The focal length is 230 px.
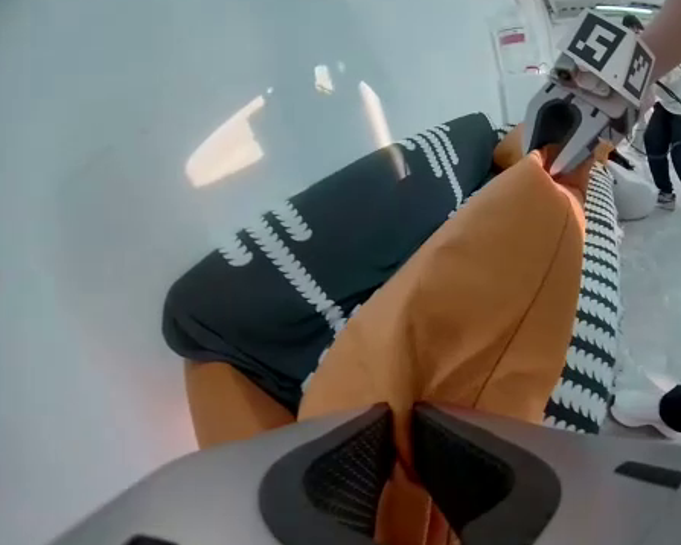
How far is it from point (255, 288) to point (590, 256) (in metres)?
0.734

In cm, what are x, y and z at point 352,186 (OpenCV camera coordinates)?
(2.5, -21.8, 57.3)

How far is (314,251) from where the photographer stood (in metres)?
0.517

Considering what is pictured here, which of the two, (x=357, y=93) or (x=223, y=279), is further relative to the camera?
(x=357, y=93)

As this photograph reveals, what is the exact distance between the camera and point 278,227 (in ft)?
1.609

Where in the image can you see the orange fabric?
(488, 302)

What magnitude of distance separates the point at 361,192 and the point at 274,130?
0.252m

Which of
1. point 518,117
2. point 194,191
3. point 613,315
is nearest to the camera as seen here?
point 613,315

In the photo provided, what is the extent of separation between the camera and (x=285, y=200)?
0.535 m

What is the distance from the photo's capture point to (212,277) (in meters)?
0.432

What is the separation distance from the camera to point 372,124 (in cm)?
62.9

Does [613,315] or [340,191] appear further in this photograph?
[340,191]

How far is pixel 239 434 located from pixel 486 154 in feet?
4.103

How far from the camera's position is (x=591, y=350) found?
21.4cm

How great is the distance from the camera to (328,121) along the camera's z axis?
0.554m

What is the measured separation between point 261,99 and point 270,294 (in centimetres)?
42.1

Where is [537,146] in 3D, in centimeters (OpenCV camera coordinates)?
(22.0, -15.7, 19.2)

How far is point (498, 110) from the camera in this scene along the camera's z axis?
1.105 metres
